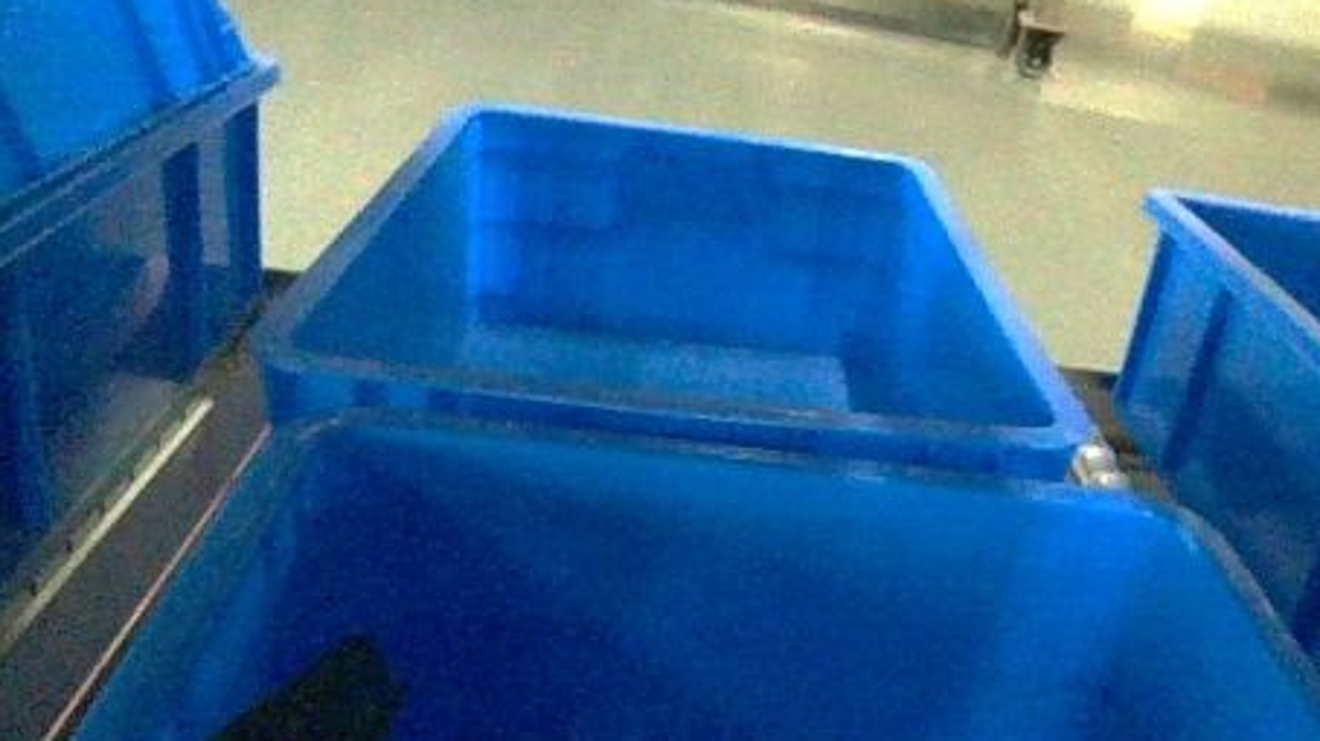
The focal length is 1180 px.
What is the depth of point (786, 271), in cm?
83.4
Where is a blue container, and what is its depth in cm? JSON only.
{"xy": [556, 268], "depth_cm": 82.1}
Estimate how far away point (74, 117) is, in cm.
53.4
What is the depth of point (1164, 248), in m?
0.820
